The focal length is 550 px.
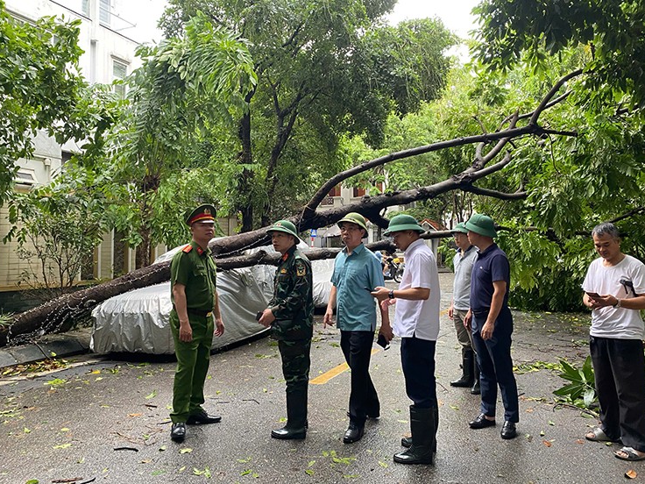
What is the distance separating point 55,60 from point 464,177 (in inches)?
232

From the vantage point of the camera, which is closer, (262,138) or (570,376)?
(570,376)

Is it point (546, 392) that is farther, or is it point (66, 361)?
point (66, 361)

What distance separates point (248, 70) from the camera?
279 inches

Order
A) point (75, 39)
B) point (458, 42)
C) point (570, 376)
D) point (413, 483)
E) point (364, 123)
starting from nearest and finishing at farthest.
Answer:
point (413, 483), point (570, 376), point (75, 39), point (364, 123), point (458, 42)

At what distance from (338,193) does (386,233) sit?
118ft

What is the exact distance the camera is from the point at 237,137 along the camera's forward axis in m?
14.5

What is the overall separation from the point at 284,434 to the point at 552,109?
766 cm

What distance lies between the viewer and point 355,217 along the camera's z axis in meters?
4.75

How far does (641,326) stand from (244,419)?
347 cm

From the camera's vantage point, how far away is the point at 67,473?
3.91 meters

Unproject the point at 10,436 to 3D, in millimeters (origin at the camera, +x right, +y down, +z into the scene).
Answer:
(-2659, 1652, 4698)

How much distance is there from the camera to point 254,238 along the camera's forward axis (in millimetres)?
8606

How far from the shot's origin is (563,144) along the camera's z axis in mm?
6678

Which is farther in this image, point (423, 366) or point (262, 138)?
point (262, 138)

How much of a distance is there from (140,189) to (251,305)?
4.67 metres

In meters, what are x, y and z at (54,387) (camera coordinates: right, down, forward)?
(-3.08, 1.68, 6.36)

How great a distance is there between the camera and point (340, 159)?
622 inches

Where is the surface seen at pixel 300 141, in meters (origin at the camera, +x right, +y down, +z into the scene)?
(-0.61, -2.75, 15.05)

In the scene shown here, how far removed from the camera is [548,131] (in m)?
6.83

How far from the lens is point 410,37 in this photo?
46.1ft

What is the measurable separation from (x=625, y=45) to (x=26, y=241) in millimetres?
11142

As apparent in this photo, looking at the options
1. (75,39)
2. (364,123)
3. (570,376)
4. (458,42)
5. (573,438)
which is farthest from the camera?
(458,42)
